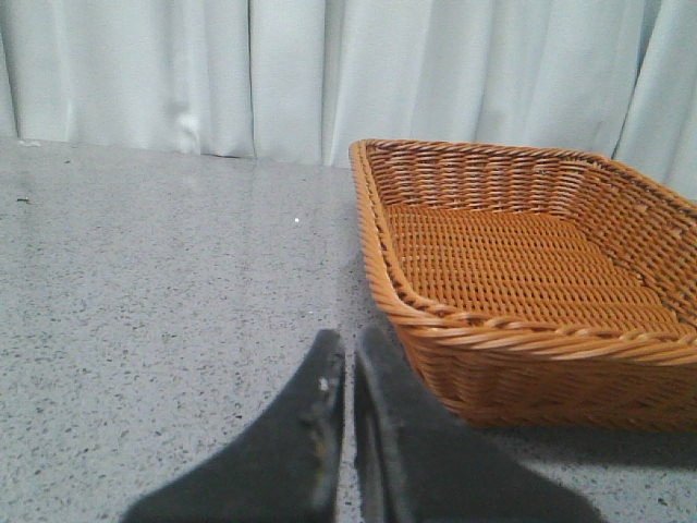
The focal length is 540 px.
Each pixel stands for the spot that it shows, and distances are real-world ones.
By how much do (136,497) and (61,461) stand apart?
0.036 metres

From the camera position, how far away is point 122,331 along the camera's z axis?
0.943 feet

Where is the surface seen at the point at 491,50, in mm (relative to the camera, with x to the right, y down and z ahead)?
(160, -212, 606)

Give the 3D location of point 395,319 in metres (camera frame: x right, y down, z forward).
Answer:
(0.017, 0.030, 0.200)

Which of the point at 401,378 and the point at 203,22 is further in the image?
the point at 203,22

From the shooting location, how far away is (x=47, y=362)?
0.849 feet

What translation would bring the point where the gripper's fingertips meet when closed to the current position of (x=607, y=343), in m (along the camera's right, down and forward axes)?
(0.092, 0.004, 0.077)

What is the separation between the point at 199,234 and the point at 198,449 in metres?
0.226

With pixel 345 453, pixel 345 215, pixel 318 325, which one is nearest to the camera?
pixel 345 453

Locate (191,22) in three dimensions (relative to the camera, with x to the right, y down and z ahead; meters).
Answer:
(-0.166, -0.228, 0.569)

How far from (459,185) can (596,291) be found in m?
0.172

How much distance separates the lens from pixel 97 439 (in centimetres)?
21.7

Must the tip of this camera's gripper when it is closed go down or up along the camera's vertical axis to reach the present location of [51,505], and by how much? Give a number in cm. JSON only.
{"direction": "down", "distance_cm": 5.9}

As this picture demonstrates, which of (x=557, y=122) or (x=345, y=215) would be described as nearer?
(x=345, y=215)

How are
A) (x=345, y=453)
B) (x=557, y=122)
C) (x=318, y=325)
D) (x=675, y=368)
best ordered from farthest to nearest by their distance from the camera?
1. (x=557, y=122)
2. (x=318, y=325)
3. (x=675, y=368)
4. (x=345, y=453)

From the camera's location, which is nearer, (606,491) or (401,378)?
(401,378)

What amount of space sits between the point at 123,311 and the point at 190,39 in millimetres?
372

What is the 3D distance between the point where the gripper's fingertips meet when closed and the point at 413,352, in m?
0.114

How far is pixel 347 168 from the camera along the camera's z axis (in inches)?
25.26

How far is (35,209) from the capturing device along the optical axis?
17.19 inches

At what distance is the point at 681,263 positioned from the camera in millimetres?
354

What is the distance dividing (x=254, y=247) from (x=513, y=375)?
0.242 m

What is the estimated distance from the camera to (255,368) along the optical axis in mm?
268

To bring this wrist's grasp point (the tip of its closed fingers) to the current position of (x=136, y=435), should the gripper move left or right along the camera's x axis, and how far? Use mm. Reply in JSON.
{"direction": "left", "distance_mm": 86}

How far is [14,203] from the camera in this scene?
445 millimetres

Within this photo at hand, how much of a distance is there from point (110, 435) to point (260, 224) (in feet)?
0.814

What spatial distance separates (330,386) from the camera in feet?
0.276
